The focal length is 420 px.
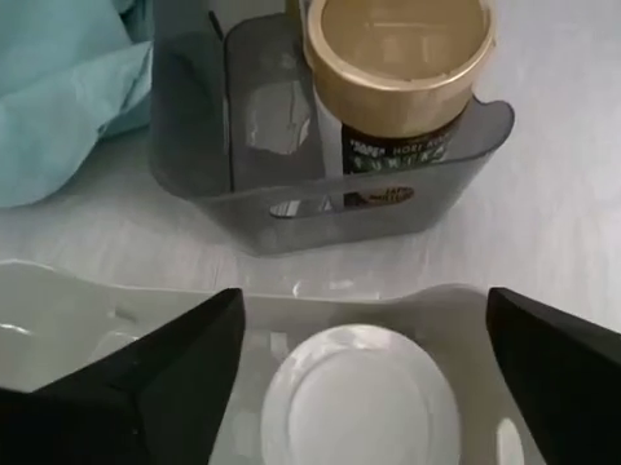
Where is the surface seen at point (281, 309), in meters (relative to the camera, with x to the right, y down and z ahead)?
(-0.012, 0.034, 0.185)

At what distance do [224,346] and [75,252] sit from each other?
0.196 metres

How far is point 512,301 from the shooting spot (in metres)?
0.093

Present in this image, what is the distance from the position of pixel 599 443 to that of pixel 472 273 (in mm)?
154

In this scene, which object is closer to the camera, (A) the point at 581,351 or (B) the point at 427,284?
(A) the point at 581,351

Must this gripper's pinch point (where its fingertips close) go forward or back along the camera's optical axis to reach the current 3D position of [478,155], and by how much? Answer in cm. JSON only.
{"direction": "forward", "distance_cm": 3.9}

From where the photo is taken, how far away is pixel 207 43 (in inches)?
10.11

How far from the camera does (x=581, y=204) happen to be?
223mm

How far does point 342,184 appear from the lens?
0.518 feet

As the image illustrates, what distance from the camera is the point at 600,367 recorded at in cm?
6.5

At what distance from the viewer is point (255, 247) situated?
0.218m

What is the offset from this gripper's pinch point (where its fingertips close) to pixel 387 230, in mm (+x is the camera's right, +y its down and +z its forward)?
(24, -20, 106)

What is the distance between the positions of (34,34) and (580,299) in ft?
1.056

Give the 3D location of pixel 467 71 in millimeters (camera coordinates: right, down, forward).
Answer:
(47, -48, 123)

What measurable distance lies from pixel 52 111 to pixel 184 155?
0.080 metres

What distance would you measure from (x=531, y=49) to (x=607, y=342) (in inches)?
10.28

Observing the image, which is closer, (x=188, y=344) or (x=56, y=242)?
(x=188, y=344)

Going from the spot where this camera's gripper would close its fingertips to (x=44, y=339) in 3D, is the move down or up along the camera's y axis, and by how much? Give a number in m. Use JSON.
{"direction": "down", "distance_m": 0.027}

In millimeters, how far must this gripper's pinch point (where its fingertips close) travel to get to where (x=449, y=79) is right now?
70

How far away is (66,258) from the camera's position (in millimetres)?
247

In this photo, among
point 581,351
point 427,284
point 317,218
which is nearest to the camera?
point 581,351

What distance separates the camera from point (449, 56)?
12.5 cm

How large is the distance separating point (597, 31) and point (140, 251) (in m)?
0.325

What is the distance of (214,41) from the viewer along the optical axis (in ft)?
0.900

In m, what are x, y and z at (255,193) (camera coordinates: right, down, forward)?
(-0.020, -0.015, 0.156)

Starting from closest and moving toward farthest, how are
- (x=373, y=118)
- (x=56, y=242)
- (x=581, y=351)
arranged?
(x=581, y=351) < (x=373, y=118) < (x=56, y=242)

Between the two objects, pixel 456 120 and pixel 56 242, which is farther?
pixel 56 242
